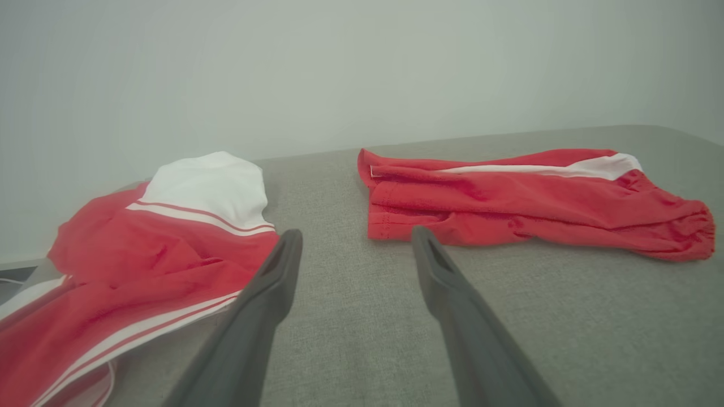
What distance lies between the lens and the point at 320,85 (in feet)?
1.770

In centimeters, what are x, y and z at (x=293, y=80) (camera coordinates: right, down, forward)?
(-12.9, -26.0, 52.6)

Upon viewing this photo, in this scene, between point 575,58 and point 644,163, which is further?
point 575,58

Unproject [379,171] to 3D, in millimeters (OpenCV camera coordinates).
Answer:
(19, -48, 299)

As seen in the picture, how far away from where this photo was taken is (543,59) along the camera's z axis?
56.9 cm

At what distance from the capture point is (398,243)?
0.844 ft

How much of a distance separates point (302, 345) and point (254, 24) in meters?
0.517

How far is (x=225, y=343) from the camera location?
0.062 meters

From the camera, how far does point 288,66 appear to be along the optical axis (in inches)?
20.12

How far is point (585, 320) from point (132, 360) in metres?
0.324

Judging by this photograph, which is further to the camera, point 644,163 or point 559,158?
point 644,163

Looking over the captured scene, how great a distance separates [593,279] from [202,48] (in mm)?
631

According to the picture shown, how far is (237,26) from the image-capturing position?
46.0 cm

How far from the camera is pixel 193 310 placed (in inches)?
7.34

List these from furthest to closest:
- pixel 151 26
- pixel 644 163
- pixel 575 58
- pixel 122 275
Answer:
pixel 575 58 > pixel 151 26 > pixel 644 163 > pixel 122 275

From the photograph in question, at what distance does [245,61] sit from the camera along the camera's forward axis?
19.41 inches

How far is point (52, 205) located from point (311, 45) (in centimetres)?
69.5

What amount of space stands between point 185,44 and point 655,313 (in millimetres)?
694

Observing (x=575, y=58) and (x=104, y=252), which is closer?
(x=104, y=252)

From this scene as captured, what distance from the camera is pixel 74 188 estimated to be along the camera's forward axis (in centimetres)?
58.7

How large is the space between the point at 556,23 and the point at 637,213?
51.2 centimetres

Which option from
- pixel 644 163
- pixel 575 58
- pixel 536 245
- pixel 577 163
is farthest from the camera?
pixel 575 58

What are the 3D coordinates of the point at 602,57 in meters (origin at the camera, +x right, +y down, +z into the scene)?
(0.527, -0.349, 0.579)
